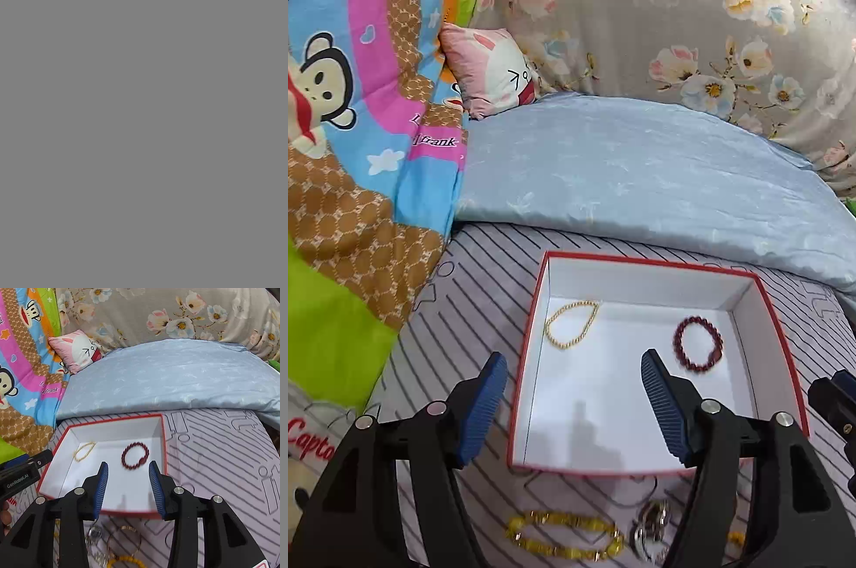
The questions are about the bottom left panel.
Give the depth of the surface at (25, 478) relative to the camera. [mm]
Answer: roughly 87mm
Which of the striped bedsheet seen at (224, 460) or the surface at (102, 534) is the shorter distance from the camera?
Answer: the surface at (102, 534)
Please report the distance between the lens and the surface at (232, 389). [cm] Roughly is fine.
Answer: roughly 34cm
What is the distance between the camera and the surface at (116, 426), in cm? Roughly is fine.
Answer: roughly 29cm
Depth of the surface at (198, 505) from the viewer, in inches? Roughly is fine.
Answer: roughly 3in
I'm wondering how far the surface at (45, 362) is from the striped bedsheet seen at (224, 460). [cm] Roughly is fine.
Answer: roughly 92cm
